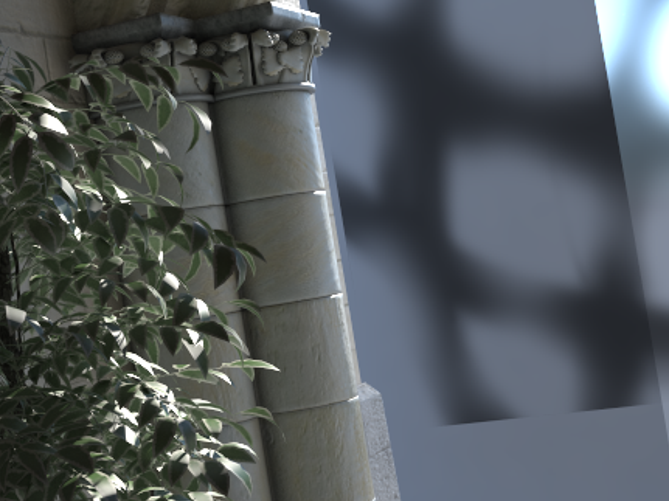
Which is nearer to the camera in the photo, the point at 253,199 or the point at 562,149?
the point at 253,199

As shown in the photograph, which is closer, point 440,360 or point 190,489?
point 190,489

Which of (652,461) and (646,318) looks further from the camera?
(652,461)

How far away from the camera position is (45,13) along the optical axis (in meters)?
2.83

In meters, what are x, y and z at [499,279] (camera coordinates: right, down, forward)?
(0.54, 0.10, 4.55)

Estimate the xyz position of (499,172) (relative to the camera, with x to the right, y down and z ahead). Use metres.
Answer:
(0.54, -0.25, 4.53)

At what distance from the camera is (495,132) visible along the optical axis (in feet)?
14.9

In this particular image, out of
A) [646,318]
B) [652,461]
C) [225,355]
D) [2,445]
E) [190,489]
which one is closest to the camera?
[2,445]

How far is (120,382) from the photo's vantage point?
6.01 feet

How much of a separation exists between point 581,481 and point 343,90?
4.79 meters

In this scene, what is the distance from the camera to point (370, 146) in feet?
15.4

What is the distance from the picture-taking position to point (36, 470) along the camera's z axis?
1563mm

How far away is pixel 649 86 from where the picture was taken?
4340 mm

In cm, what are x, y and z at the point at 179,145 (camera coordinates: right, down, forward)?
(-33, -22, 288)

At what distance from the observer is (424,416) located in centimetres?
467

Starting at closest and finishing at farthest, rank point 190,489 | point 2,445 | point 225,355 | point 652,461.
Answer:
point 2,445 → point 190,489 → point 225,355 → point 652,461

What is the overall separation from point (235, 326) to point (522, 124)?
187 cm

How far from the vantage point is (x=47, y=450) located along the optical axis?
5.33 ft

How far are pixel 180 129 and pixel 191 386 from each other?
1.77 feet

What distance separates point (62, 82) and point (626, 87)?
9.10 ft

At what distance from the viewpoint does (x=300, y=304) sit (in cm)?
295

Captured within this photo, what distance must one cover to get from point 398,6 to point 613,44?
73 cm

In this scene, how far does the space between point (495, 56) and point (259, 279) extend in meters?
1.84
